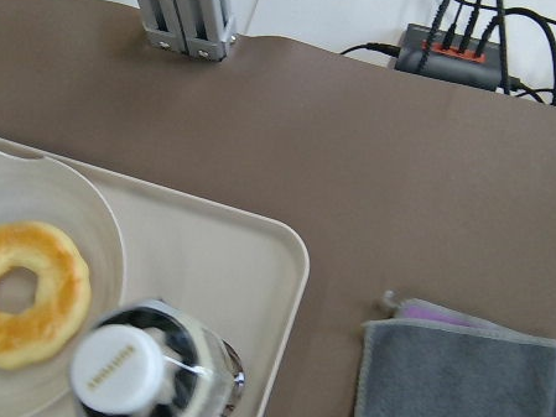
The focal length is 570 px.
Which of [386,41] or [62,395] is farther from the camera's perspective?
[386,41]

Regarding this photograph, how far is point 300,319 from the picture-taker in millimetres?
403

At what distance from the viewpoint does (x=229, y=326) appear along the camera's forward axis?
40.0 cm

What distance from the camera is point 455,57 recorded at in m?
0.545

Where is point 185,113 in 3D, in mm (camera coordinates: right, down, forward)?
(-73, -75, 452)

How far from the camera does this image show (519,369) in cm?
38.2

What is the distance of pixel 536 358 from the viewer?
15.12 inches

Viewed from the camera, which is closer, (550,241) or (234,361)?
(234,361)

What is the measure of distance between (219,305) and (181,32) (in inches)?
8.31

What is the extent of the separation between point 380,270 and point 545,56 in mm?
305

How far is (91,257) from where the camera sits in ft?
1.323

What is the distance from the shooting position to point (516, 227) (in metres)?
0.420

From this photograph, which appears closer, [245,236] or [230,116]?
[245,236]

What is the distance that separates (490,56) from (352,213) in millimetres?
236

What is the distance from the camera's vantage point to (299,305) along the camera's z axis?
405 mm

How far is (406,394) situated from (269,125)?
0.717ft

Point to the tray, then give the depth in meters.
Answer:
[207, 256], 0.416 meters

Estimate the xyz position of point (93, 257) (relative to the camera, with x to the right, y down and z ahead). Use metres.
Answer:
(-0.133, 0.036, 0.403)
